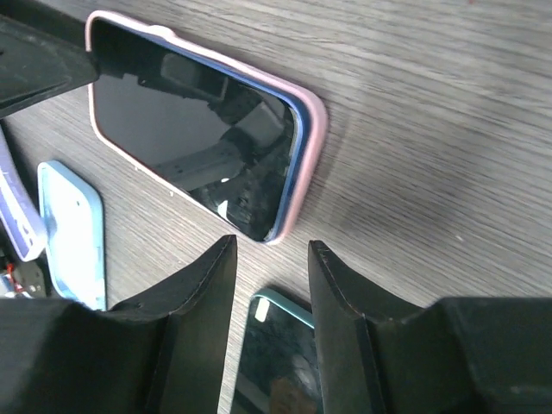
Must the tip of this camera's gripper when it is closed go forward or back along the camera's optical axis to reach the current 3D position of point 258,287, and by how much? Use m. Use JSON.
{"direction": "forward", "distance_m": 0.046}

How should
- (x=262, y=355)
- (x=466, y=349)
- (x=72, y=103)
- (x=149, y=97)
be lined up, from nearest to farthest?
1. (x=466, y=349)
2. (x=149, y=97)
3. (x=262, y=355)
4. (x=72, y=103)

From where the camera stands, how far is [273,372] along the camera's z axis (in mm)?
197

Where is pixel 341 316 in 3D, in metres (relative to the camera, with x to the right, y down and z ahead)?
(0.014, 0.023, 0.071)

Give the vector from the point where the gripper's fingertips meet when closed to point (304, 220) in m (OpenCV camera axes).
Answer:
(0.016, -0.011, 0.013)

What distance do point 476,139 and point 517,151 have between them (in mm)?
12

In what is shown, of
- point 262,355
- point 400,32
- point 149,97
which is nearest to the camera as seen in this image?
point 400,32

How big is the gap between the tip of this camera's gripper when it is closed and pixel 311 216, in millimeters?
25

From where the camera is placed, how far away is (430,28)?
10.9 cm

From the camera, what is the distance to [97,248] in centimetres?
27.4

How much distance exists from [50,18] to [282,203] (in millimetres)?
163

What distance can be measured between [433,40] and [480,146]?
38 mm

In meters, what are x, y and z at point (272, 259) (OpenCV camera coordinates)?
(-0.002, 0.028, 0.182)

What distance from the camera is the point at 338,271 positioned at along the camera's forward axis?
4.02 inches

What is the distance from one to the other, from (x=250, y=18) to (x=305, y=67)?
0.110 feet

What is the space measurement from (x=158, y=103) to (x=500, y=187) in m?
0.16

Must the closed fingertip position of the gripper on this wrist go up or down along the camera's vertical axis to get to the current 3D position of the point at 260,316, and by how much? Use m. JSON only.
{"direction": "down", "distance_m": 0.043}

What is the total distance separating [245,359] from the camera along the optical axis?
0.21 m

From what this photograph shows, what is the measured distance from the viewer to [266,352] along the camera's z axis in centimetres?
19.5

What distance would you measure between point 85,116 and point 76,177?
0.05 m

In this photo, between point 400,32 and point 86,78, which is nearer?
point 400,32

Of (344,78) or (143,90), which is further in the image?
(143,90)

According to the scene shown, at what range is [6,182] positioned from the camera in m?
0.29

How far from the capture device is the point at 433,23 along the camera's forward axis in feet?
0.36

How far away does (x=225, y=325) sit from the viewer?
0.379 ft

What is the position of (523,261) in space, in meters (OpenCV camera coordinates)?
(0.086, 0.019, 0.117)

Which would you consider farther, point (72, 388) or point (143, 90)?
point (143, 90)
